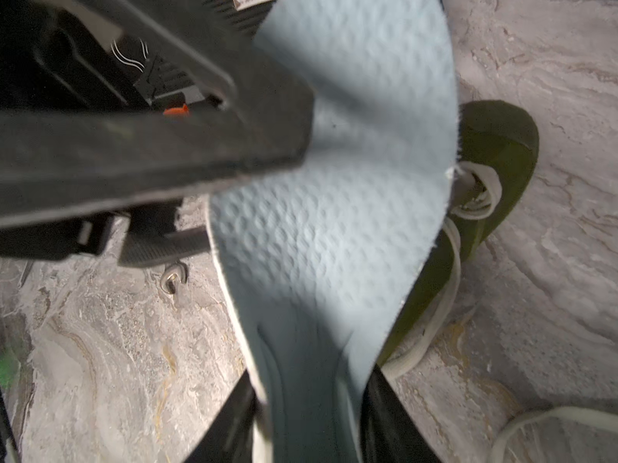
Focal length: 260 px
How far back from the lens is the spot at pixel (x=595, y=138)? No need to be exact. 22 cm.
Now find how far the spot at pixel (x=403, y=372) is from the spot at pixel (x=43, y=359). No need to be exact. 40 cm.
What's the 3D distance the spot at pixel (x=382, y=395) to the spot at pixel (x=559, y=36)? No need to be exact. 39 cm.
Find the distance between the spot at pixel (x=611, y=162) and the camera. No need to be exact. 21 cm.
